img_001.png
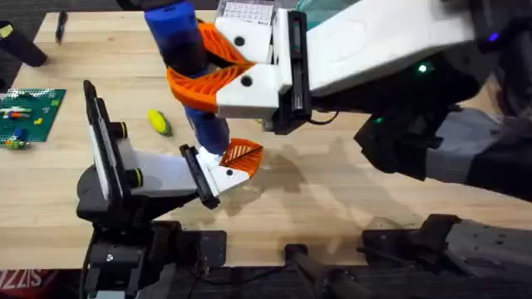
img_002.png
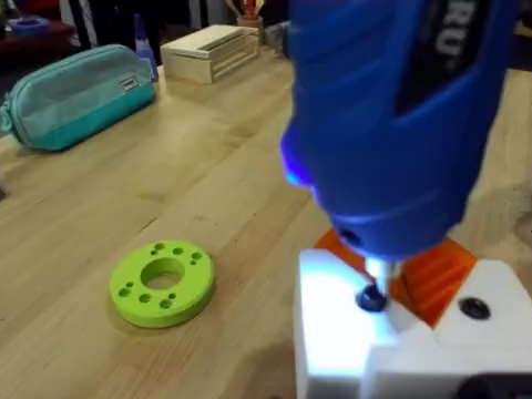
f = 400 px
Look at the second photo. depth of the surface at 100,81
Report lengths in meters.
0.615
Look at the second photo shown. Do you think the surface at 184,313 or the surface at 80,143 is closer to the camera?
surface at 184,313
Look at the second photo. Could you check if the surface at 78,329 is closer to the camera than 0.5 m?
Yes.
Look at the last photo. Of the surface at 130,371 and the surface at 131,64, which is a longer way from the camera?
surface at 131,64
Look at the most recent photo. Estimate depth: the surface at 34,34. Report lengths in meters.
1.377
